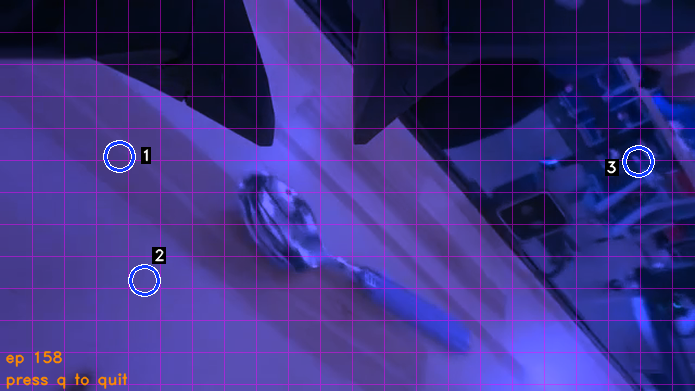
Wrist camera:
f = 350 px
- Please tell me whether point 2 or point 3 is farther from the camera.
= point 3
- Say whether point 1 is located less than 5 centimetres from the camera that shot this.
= no
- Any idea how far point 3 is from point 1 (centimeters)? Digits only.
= 287.2
